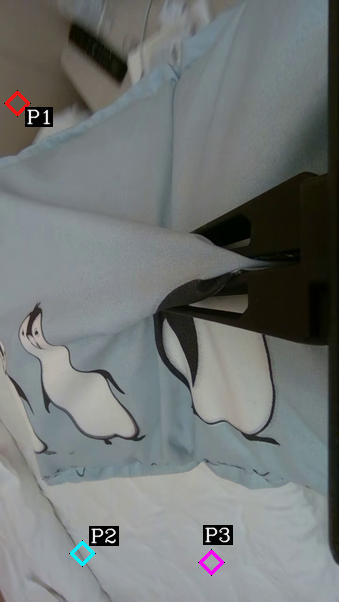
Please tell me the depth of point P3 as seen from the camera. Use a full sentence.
From the look of it, point P3 is 799 millimeters from the camera.
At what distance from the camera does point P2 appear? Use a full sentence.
Measured from the camera, point P2 is 1144 millimeters away.
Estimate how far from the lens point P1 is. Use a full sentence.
The picture puts point P1 at a depth of 730 millimeters.
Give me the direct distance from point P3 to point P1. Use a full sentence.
Point P3 and point P1 sit about 1265 millimeters from each other.
